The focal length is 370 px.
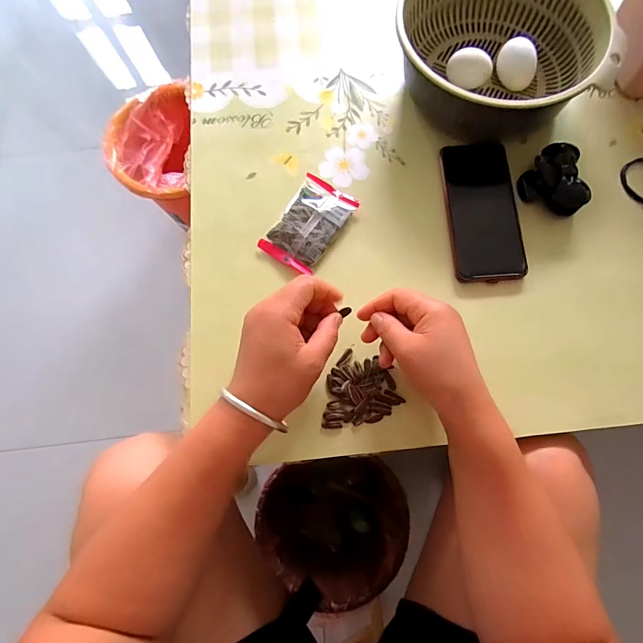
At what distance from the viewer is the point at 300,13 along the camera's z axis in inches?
20.51

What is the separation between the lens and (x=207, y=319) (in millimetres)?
398

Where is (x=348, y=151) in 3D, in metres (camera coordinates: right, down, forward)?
(0.036, -0.201, 0.446)

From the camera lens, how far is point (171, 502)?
0.907 ft

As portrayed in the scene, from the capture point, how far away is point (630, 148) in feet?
1.36

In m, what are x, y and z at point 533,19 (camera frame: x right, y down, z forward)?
(0.268, -0.379, 0.456)

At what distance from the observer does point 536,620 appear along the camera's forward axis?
25.2cm

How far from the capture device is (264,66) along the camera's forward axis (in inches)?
19.44

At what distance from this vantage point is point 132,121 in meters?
0.77

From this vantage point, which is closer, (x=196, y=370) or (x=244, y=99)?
(x=196, y=370)

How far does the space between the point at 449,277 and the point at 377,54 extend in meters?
0.32

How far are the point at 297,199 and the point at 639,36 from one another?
0.43 meters

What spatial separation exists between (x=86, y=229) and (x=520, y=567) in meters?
1.46

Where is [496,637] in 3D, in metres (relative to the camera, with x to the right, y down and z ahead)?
(0.139, 0.249, 0.269)

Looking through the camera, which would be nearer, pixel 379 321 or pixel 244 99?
pixel 379 321

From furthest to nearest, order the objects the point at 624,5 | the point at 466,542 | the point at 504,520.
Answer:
the point at 624,5 > the point at 466,542 > the point at 504,520

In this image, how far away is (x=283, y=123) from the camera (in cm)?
46.7

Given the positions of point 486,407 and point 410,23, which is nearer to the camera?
point 486,407

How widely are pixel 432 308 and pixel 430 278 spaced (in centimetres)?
10.8

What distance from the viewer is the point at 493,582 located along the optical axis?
272mm

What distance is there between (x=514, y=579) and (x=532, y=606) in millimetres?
20

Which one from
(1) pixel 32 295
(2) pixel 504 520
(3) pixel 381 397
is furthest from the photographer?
(1) pixel 32 295

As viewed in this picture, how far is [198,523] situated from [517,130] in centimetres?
51.4
